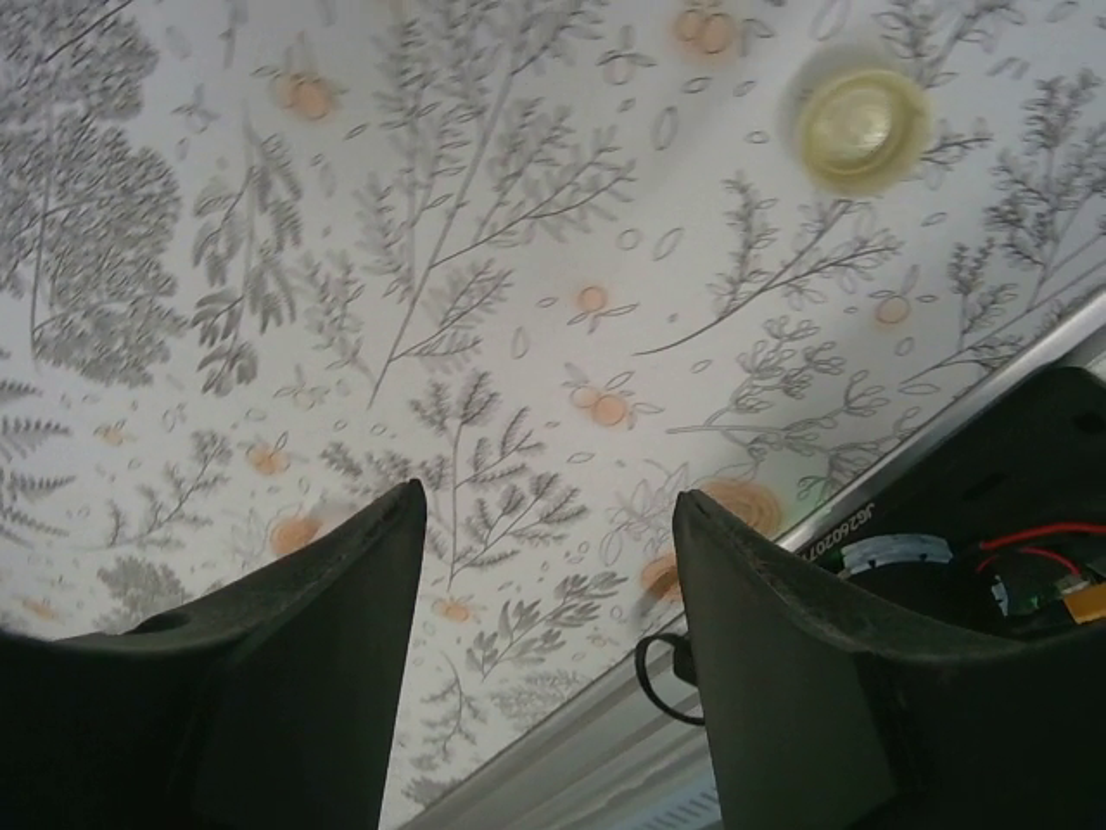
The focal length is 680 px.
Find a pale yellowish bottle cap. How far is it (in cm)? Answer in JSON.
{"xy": [866, 120], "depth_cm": 17.1}
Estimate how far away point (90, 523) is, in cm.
31.5
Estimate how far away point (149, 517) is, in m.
0.307
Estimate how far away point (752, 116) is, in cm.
17.4
